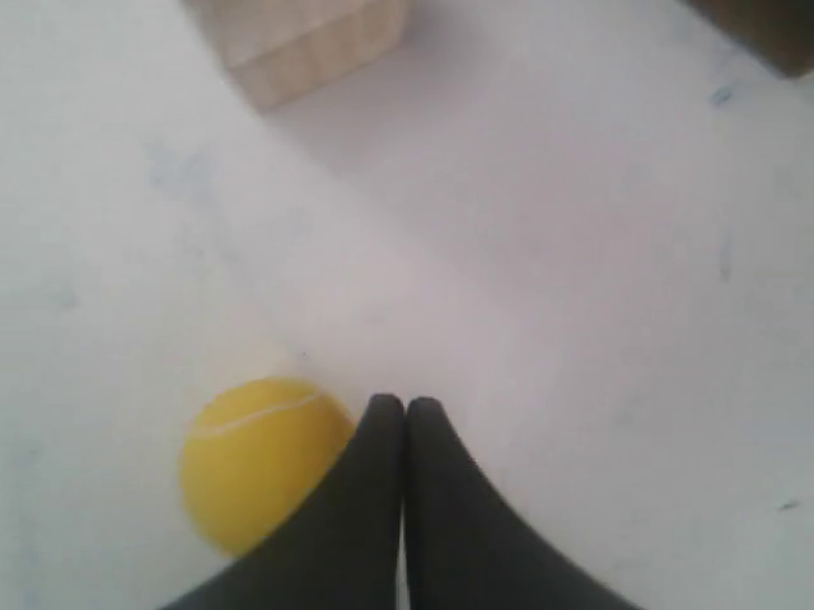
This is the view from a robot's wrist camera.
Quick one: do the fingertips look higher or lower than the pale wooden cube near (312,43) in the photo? lower
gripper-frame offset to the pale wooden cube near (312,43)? 2.5 cm to the left, 7.2 cm up, 8.8 cm forward
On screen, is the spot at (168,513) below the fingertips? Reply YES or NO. YES
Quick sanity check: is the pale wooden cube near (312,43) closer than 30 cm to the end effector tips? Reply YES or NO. YES
